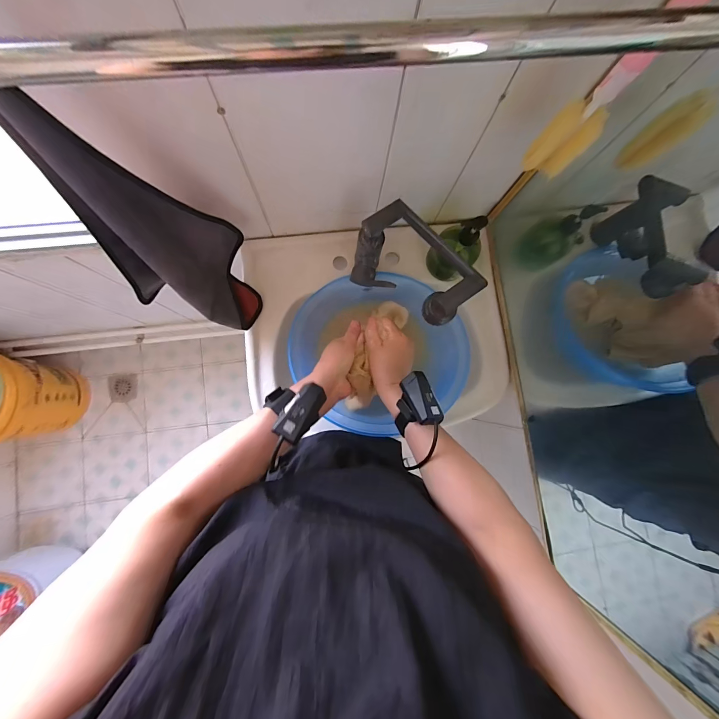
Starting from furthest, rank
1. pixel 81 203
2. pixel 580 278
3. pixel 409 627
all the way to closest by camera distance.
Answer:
pixel 580 278, pixel 81 203, pixel 409 627

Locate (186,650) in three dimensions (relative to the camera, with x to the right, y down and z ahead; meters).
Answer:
(-0.088, 0.148, 0.164)

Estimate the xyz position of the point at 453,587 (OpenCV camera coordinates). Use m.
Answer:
(0.064, 0.155, 0.219)

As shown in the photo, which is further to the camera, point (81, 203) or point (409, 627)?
point (81, 203)

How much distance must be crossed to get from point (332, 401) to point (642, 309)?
695 mm

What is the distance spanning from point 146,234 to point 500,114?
46.7 cm

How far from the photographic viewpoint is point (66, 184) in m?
0.302

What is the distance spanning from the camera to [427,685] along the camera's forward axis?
0.161 m

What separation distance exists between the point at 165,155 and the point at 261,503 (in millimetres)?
465

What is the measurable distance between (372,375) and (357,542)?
0.853 feet

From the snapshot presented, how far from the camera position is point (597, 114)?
32.4cm

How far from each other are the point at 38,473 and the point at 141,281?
1468mm

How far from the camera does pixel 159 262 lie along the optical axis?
0.430 metres

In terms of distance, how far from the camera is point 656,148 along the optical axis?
1.237 feet

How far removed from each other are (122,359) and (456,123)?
151.9 cm

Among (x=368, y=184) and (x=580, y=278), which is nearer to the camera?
(x=368, y=184)

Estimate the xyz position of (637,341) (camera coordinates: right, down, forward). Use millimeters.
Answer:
(572, -38, 663)

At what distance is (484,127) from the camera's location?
0.428 meters

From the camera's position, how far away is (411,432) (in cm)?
43.1

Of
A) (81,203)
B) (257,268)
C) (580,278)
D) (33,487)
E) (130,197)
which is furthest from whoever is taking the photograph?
(33,487)

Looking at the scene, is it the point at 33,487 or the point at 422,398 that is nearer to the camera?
the point at 422,398

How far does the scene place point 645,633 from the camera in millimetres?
1558

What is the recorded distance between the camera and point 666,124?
35.3 cm
